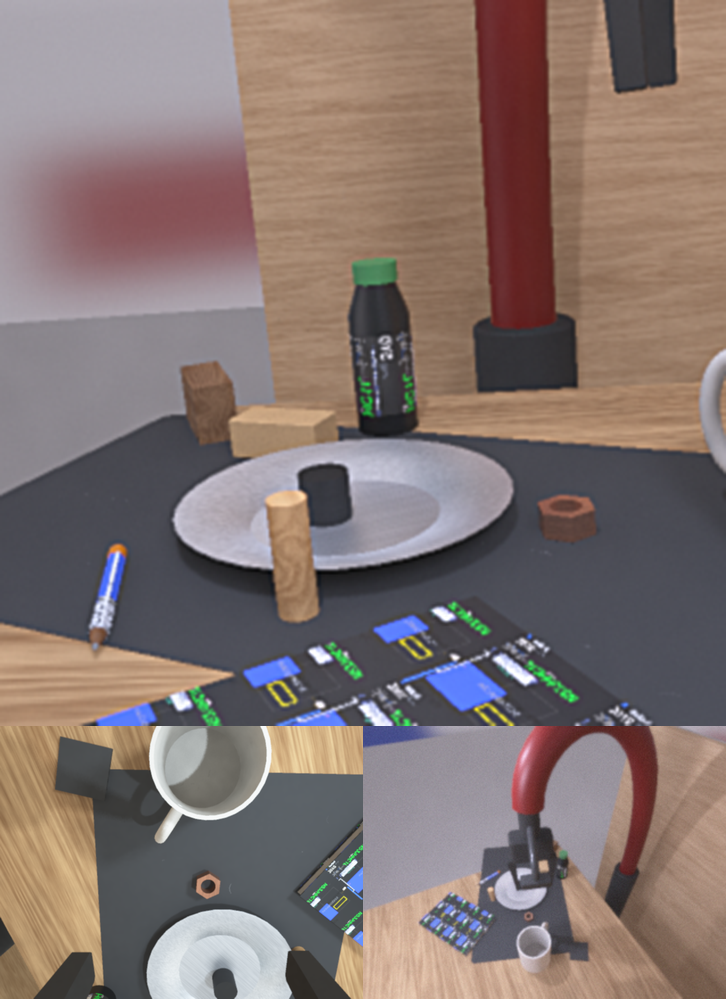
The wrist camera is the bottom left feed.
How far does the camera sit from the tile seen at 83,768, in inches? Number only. 11.1
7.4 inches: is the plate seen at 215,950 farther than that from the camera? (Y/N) Y
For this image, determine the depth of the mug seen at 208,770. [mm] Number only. 279
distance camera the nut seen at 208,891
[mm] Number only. 309
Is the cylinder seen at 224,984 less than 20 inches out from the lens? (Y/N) Y
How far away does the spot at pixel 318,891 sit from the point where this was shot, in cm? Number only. 30.0
